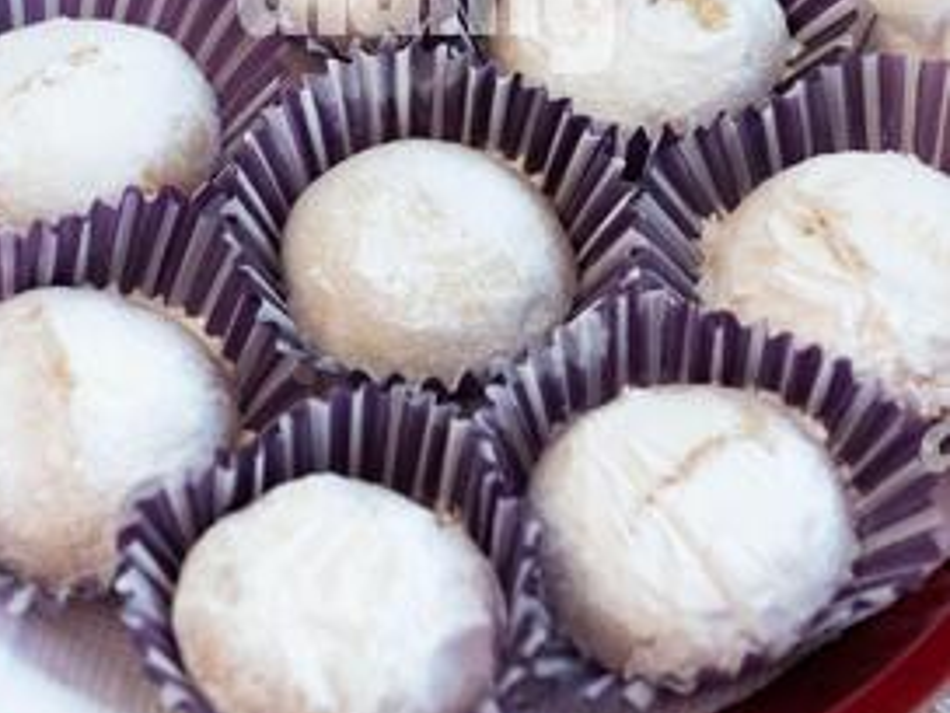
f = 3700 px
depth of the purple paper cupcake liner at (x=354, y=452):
0.417m
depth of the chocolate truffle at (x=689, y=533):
0.404m
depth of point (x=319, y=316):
0.433m
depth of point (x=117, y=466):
0.414m
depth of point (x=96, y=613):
0.417m
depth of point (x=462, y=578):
0.402m
